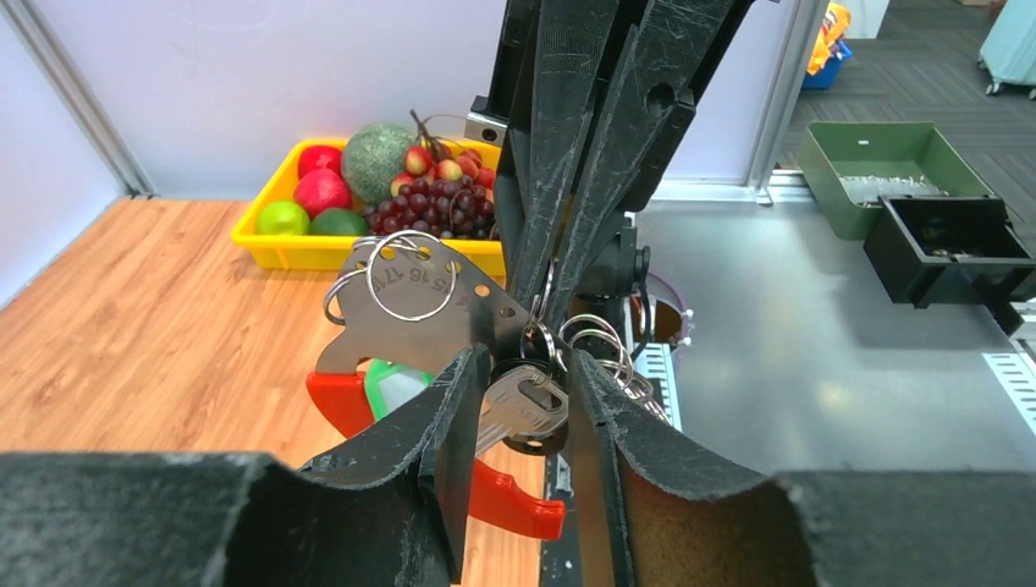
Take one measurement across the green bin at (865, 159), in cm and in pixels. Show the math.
Real span ≈ 21.4 cm
Edge pixels: (811, 190), (947, 143)
Apparent span = √((947 − 811)² + (190 − 143)²) = 144 px
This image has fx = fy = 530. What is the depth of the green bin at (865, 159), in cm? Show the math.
Depth = focal length × real span / apparent span = 530 × 21.4 / 144 = 78.8 cm
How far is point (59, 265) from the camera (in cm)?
72.7
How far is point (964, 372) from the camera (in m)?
0.555
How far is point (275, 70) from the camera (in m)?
0.752
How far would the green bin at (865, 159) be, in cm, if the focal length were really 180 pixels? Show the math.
Depth = focal length × real span / apparent span = 180 × 21.4 / 144 = 26.7 cm
